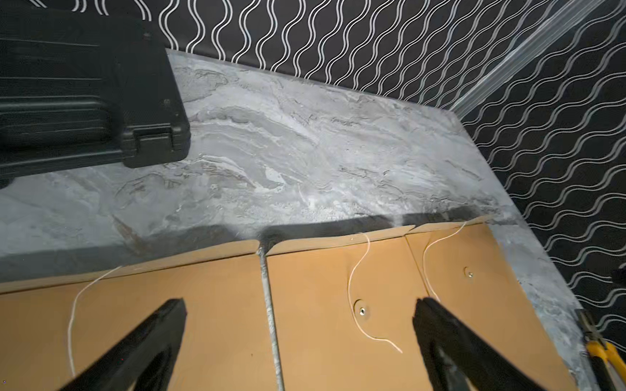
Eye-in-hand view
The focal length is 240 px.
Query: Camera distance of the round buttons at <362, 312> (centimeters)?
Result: 32.6 centimeters.
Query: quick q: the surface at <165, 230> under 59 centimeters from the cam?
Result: Yep.
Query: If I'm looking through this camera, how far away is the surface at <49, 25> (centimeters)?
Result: 23.5 centimeters.
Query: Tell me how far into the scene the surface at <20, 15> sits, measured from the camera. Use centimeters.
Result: 22.6 centimeters.
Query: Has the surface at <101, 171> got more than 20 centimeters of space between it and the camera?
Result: Yep.
